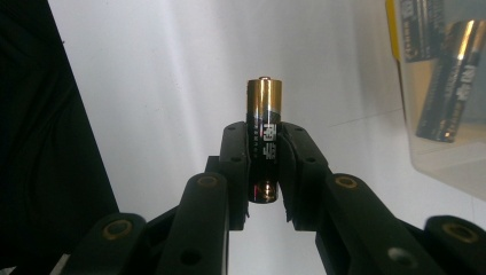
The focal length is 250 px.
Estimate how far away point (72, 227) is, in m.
0.312
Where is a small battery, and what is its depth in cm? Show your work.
Pixel: (454, 70)
Endpoints: (434, 73), (471, 84)
Span in pixels = √((471 - 434)² + (84 - 73)²) = 39 px
Actual span ≈ 2.8 cm
Distance = focal length · actual span / span in pixels = 250 · 2.8 / 39 = 17.9 cm
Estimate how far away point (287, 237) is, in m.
0.253
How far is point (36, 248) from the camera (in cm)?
31.2
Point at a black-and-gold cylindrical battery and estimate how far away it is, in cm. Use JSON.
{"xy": [261, 140], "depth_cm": 9.7}
